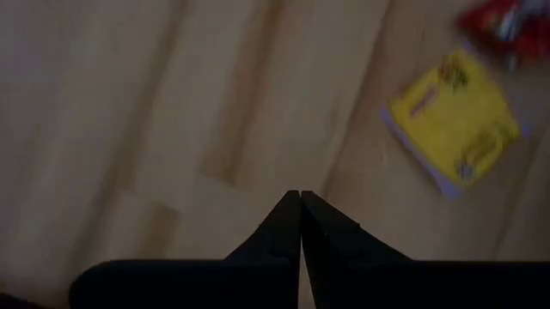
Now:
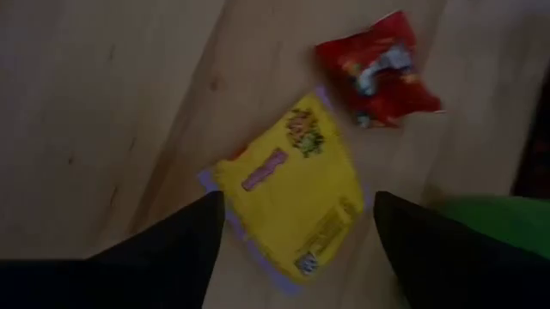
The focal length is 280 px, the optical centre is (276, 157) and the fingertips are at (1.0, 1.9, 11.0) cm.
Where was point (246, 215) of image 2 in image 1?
[413, 134]
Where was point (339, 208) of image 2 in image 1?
[491, 129]
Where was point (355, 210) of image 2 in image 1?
[509, 133]
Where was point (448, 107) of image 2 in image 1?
out of view
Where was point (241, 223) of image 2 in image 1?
[409, 139]
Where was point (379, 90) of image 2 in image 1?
[521, 32]
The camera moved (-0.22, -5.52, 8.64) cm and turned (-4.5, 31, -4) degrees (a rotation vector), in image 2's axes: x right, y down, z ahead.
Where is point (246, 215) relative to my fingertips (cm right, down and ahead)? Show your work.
In image 1: (413, 134)
Lens distortion: small
With the camera's turn undone = (413, 134) rotated by (4.5, -31, 4) degrees = (254, 118)
Shift in y = 118 − 215 = -97 px
Pixels from centre = 118 − 157 = -39 px
Depth = (focal length × move down − pixels from centre × move ahead) / shift = (280 × (-5.52) − (-39) × 8.64) / (-97) = (-1545.6 − (-336.96)) / (-97) = -1208.64 / (-97) = 12.5 cm
Right of the camera = (x − centre x) × depth / focal length = (246 − 276) × 12.5 / 280 = -1.3 cm
Down from the camera = (y − centre y) × depth / focal length = (215 − 157) × 12.5 / 280 = 2.6 cm
Offset = (right, down, depth) − fingertips = (-1.3, 2.6, 12.5) − (1.0, 1.9, 11.0) = (-2.3, 0.7, 1.5) cm
Would the fingertips close on that exact spot? maybe
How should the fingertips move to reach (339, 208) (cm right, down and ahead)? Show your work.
In image 1: (491, 129)
Lens distortion: small
With the camera's turn undone = (491, 129) rotated by (4.5, -31, 4) degrees = (311, 122)
Shift in y = 122 − 208 = -86 px
Pixels from centre = 122 − 157 = -35 px
Depth = (focal length × move down − pixels from centre × move ahead) / shift = (280 × (-5.52) − (-35) × 8.64) / (-86) = (-1545.6 − (-302.4)) / (-86) = -1243.2 / (-86) = 14.5 cm
Right of the camera = (x − centre x) × depth / focal length = (339 − 276) × 14.5 / 280 = 3.3 cm
Down from the camera = (y − centre y) × depth / focal length = (208 − 157) × 14.5 / 280 = 2.6 cm
Offset = (right, down, depth) − fingertips = (3.3, 2.6, 14.5) − (1.0, 1.9, 11.0) = (2.3, 0.7, 3.5) cm
Would the fingertips close on that exact spot? no
